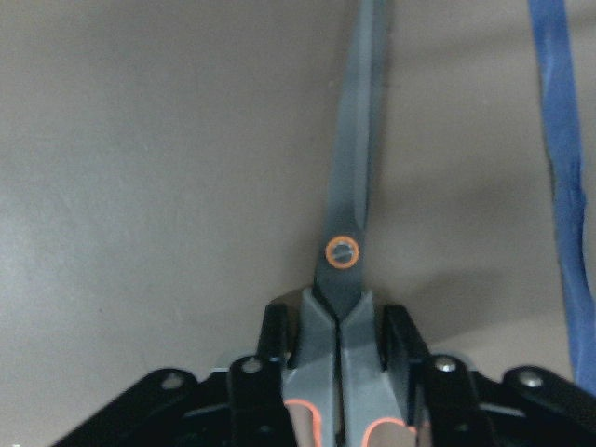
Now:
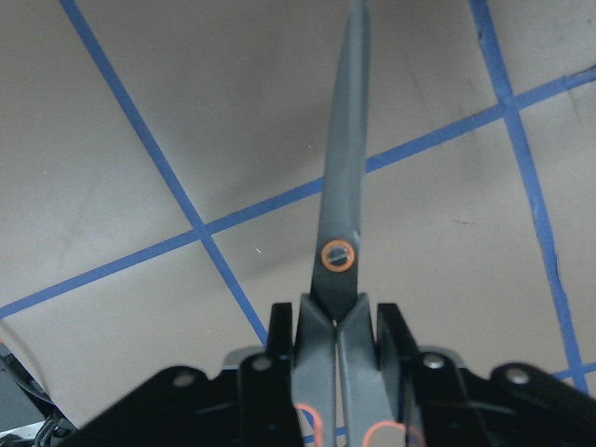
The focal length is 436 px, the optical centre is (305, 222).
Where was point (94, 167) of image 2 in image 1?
out of view
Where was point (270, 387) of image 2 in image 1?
on the gripper
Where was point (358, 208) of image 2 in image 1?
moved
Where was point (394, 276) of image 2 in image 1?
[203, 213]
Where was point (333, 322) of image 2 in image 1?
moved
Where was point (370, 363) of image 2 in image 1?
moved
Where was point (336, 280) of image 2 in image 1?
moved
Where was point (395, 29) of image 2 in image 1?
out of view
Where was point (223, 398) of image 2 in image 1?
on the gripper
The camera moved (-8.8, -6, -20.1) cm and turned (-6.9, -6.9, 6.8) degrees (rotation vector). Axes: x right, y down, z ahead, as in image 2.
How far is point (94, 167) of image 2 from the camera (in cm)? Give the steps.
Match in image 1: out of view, so can't triangulate
Depth: about 33.4 cm
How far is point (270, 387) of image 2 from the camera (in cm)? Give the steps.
Match in image 1: it moves with the camera, so can't triangulate
Depth: about 9.6 cm
